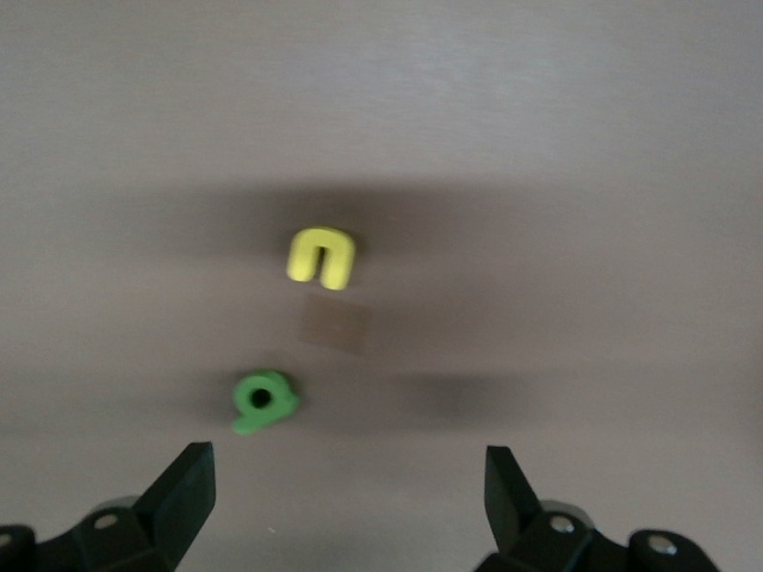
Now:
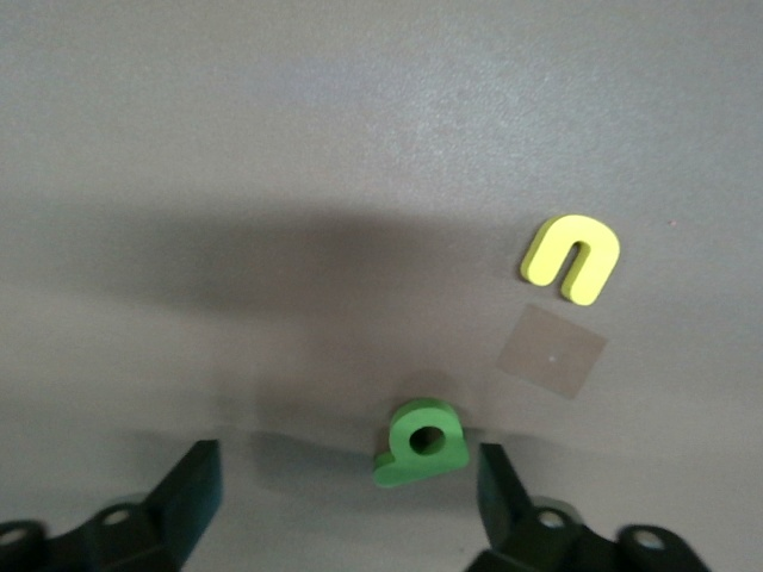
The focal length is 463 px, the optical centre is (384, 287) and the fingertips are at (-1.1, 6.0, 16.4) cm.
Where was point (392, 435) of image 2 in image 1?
[236, 399]
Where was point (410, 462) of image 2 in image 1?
[254, 415]
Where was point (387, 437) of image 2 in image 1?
[234, 400]
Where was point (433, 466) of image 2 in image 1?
[270, 415]
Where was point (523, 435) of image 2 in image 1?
[334, 384]
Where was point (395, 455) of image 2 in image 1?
[242, 412]
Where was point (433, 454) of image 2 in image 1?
[267, 407]
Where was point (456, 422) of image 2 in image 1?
[279, 383]
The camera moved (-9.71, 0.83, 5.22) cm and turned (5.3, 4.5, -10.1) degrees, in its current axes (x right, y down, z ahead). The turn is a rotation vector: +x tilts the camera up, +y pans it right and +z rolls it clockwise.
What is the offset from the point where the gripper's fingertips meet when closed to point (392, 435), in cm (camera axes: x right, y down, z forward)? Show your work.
In image 1: (236, 399)
Lens distortion: small
With the camera's turn undone = (236, 399) rotated by (-5.3, -4.5, 10.1) degrees = (168, 417)
Disparity in x = 168 - 392 = -224 px
Pixels from centre = 168 - 384 = -216 px
Depth = (focal length × move right - pixels from centre × move ahead) / disparity = (463 × (-9.71) - (-216) × 5.22) / (-224) = (-4495.73 - (-1127.52)) / (-224) = -3368.21 / (-224) = 15.0 cm
Right of the camera = (x - centre x) × depth / focal length = (392 - 384) × 15.0 / 463 = 0.3 cm
Down from the camera = (y - centre y) × depth / focal length = (435 - 287) × 15.0 / 463 = 4.8 cm
From the fingertips = (right, down, depth) - fingertips = (0.3, 4.8, 15.0) - (-1.1, 6.0, 16.4) = (1.4, -1.2, -1.4) cm
Would closing now pinch that exact spot? maybe
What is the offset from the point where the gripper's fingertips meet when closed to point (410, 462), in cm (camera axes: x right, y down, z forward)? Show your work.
In image 1: (254, 415)
Lens distortion: small
With the camera's turn undone = (254, 415) rotated by (-5.3, -4.5, 10.1) degrees = (184, 437)
Disparity in x = 184 - 410 = -226 px
Pixels from centre = 184 - 384 = -200 px
Depth = (focal length × move right - pixels from centre × move ahead) / disparity = (463 × (-9.71) - (-200) × 5.22) / (-226) = (-4495.73 - (-1044)) / (-226) = -3451.73 / (-226) = 15.3 cm
Right of the camera = (x - centre x) × depth / focal length = (410 - 384) × 15.3 / 463 = 0.9 cm
Down from the camera = (y - centre y) × depth / focal length = (462 - 287) × 15.3 / 463 = 5.8 cm
From the fingertips = (right, down, depth) - fingertips = (0.9, 5.8, 15.3) - (-1.1, 6.0, 16.4) = (2.0, -0.2, -1.1) cm
Would closing now pinch that exact spot? yes
